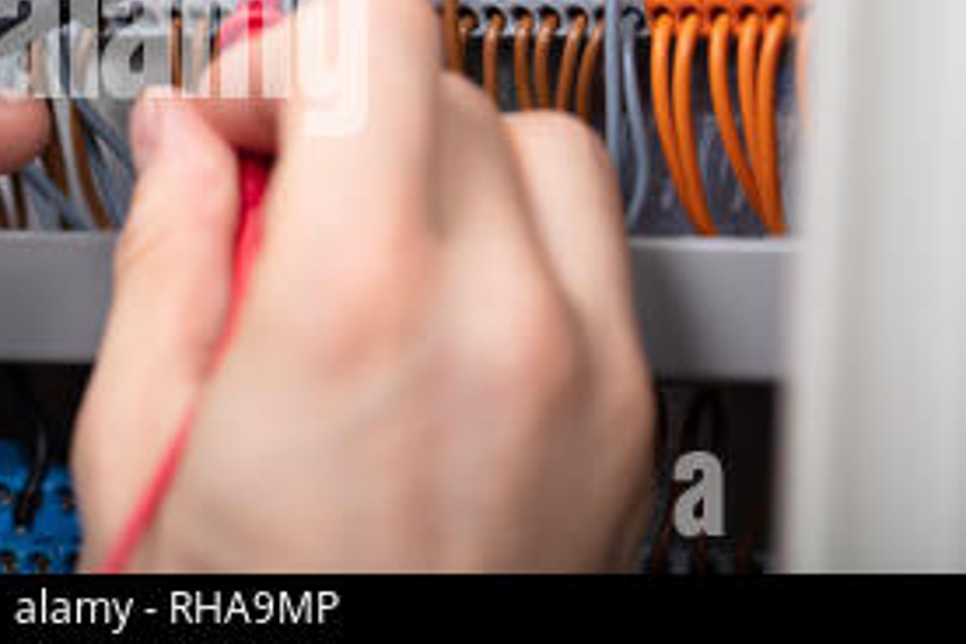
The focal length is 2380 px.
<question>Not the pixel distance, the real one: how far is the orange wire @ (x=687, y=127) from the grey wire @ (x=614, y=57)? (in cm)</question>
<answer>2.2 cm</answer>
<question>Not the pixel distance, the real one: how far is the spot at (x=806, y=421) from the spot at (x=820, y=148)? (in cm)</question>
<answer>4.4 cm</answer>
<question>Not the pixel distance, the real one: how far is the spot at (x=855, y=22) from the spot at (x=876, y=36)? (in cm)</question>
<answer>0.6 cm</answer>
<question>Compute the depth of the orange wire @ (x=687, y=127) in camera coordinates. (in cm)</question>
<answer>52.3 cm</answer>
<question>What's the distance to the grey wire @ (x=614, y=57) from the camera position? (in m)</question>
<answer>0.529 m</answer>
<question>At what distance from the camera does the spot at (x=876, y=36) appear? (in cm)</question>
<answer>38.6 cm</answer>
